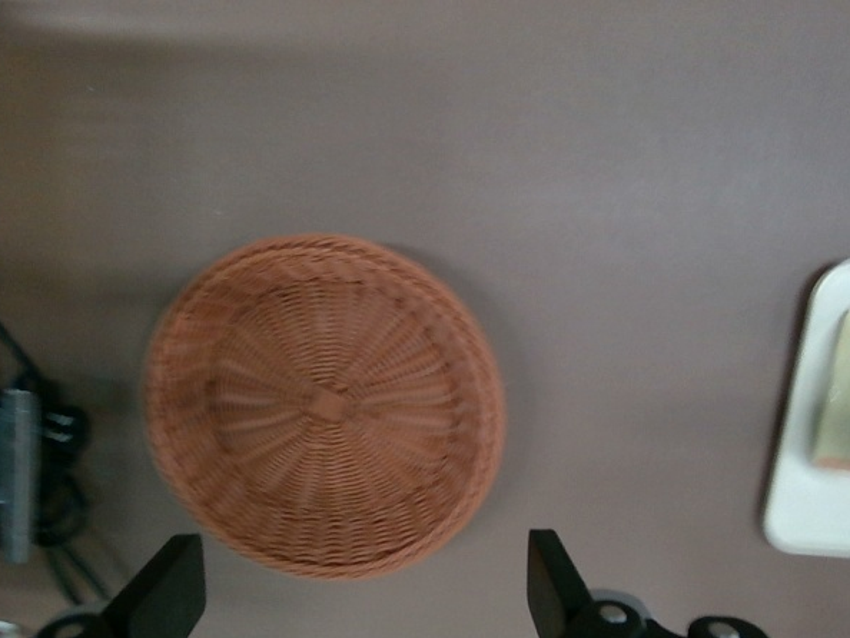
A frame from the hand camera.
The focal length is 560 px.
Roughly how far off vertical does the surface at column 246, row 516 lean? About 36°.
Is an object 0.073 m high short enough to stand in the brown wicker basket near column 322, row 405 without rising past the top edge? No.
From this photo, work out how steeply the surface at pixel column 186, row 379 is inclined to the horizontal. About 57°.
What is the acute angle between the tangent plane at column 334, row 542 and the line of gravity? About 45°.
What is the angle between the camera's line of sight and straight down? About 11°.
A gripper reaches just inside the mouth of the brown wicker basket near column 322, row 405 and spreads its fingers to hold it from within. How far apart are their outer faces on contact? About 0.274 m.
